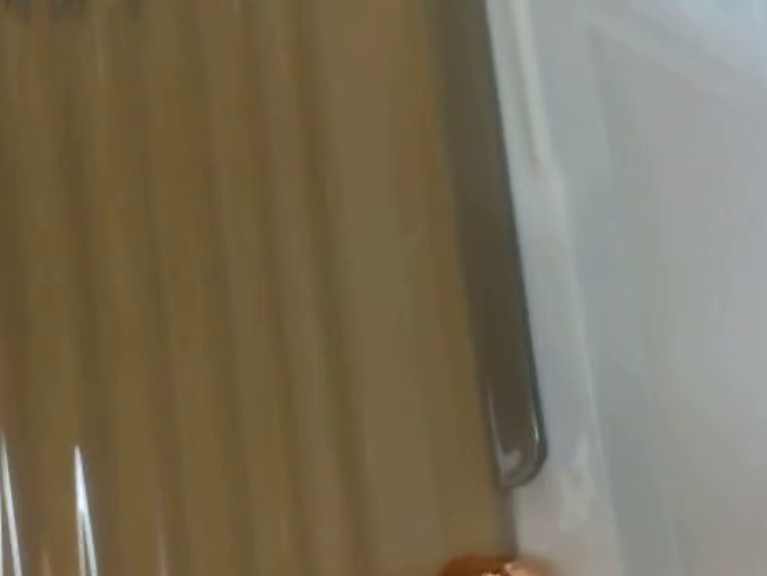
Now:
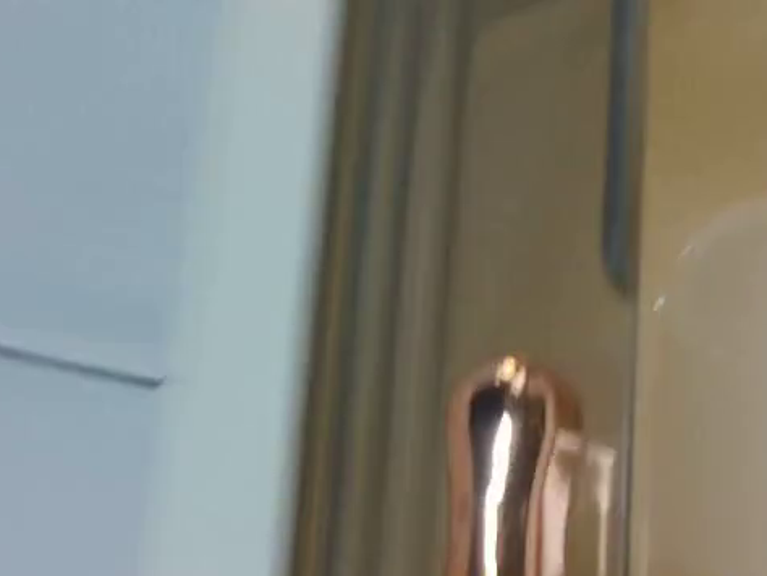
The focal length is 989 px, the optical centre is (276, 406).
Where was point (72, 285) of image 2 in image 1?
out of view
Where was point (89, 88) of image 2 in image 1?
out of view
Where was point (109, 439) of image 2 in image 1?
out of view
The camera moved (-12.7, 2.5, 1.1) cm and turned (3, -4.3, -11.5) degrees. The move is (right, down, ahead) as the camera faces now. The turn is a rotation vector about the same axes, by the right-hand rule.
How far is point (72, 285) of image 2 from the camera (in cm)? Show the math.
Same point in image 1: out of view, so can't triangulate
Estimated depth ≈ 38.4 cm
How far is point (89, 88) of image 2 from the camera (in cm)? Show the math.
Same point in image 1: out of view, so can't triangulate
Estimated depth ≈ 37.3 cm
